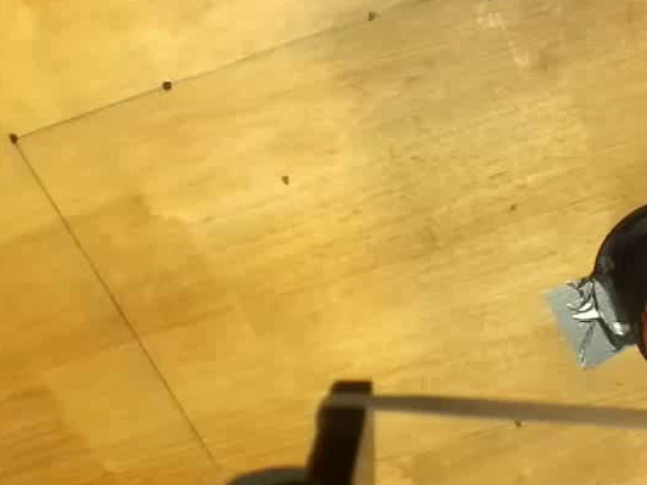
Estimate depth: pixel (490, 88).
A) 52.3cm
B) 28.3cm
A
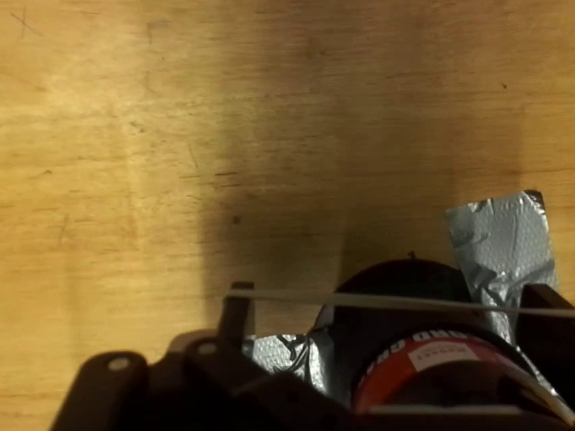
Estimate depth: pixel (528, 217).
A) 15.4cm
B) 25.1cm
B
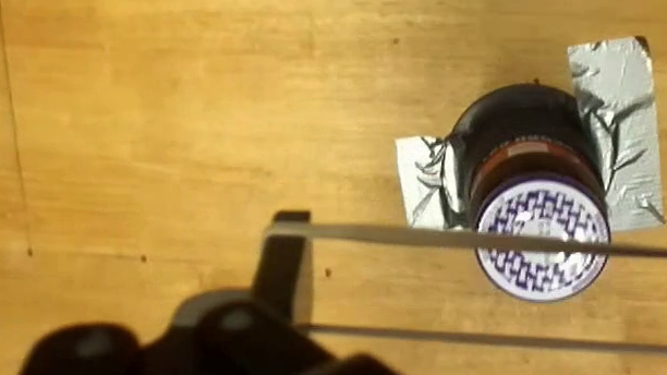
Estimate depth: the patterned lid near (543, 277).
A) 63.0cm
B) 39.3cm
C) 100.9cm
B
